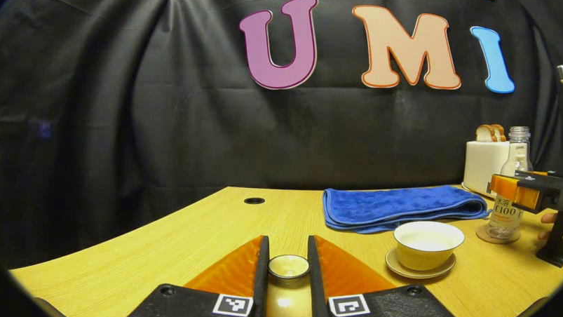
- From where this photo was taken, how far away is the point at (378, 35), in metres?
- 0.544m.
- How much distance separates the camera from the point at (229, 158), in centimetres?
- 72.5cm.
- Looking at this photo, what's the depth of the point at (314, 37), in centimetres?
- 52.1cm.
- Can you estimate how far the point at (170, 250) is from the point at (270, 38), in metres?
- 0.674m.
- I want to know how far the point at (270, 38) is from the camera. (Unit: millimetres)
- 613mm.
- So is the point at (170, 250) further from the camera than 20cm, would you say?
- Yes.
